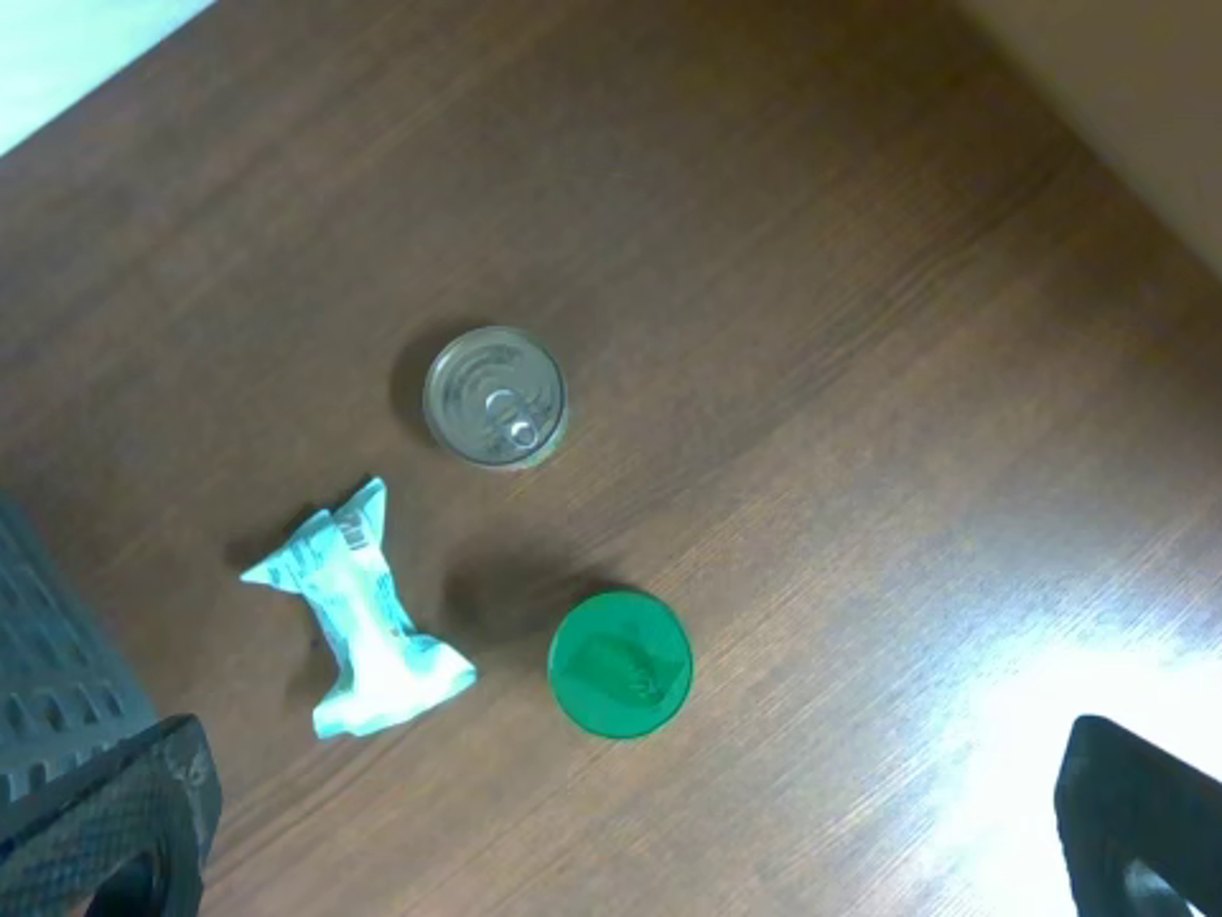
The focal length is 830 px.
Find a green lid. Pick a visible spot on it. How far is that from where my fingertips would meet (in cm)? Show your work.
Where the fingertips would meet: pixel (639, 759), depth ≈ 9.5 cm
Green lid: pixel (617, 658), depth ≈ 37.0 cm
Ahead = object depth - fingertip depth = 37.0 - 9.5 = 27.5 cm
Right of the fingertips ≈ -1.1 cm
Down from the fingertips ≈ 5.6 cm
Distance = sqrt(ahead^2 + right^2 + down^2) = sqrt(27.5^2 + (-1.1)^2 + 5.6^2) = 28.1 cm
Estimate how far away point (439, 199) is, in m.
0.487
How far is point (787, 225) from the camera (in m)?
0.487
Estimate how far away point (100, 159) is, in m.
0.488
